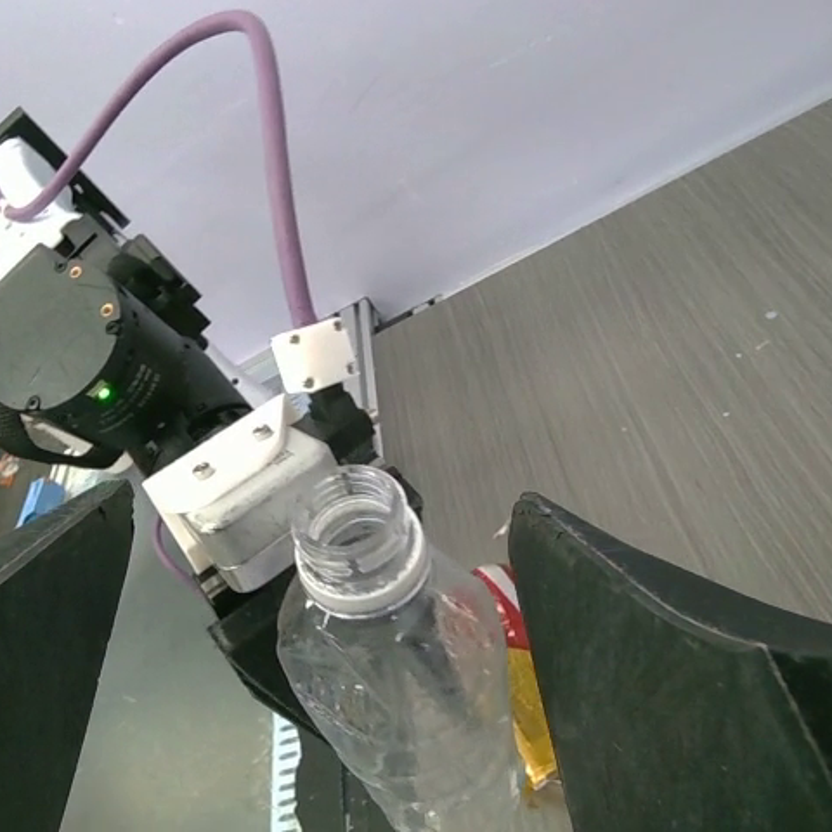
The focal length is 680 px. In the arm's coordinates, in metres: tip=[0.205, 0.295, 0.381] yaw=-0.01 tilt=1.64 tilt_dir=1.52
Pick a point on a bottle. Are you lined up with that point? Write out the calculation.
Bottle: pixel (390, 637)
Going straight down, the gripper lands at: (353, 532)
Gap right in the picture ≈ -0.003 m
Gap up in the picture ≈ -0.016 m
Picture right, in the arm's axes = (cos(yaw), sin(yaw)) = (cos(-0.01), sin(-0.01)) = (1.000, -0.010)
Picture up, in the arm's axes = (-sin(yaw), cos(yaw)) = (0.010, 1.000)
Move = gap right × picture right + gap up × picture up = -0.003 × (1.000, -0.010) + (-0.016) × (0.010, 1.000) = (-0.003, -0.016) m
New position = tip + move = (0.205, 0.295) + (-0.003, -0.016) = (0.202, 0.279) m
Distance to move = √((-0.003)² + (-0.016)²) = 0.016 m
Lined up (within 0.02 m)? 0.016 < 0.02, so yes
